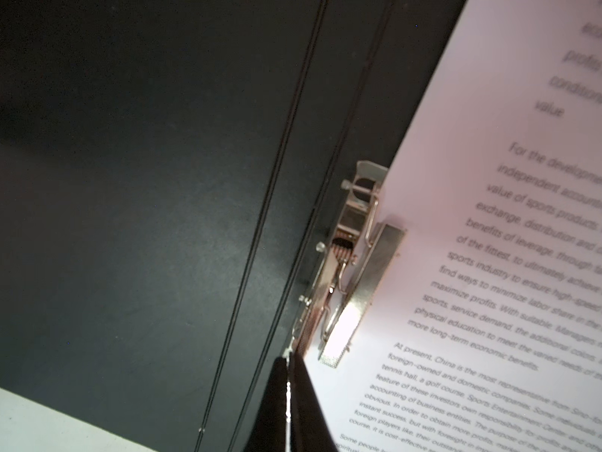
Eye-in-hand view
<question>From the camera, how far is point (263,302)? Use centimetres. Format: JSON</question>
<answer>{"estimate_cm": 11.8}</answer>
<question>depth from camera for the single metal clip at (360,274)
Use centimetres. Format: JSON</question>
<answer>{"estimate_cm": 10.7}</answer>
<question>Along the viewing direction, how far away is point (553,378)? Use centimetres. Format: JSON</question>
<answer>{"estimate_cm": 11.7}</answer>
<question>Please report the distance between the lens and point (516,137). Use centimetres. Format: JSON</question>
<answer>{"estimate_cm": 8.8}</answer>
<question>Depth reading at point (19,403)? Use centimetres. Format: JSON</question>
<answer>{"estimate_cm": 16.3}</answer>
<question>Where along the depth axis is point (468,52), counting from the camera? Use centimetres. Format: JSON</question>
<answer>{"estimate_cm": 8.1}</answer>
<question>how far away is point (90,185) from the camera in this shot
Use centimetres. Format: JSON</question>
<answer>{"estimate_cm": 10.6}</answer>
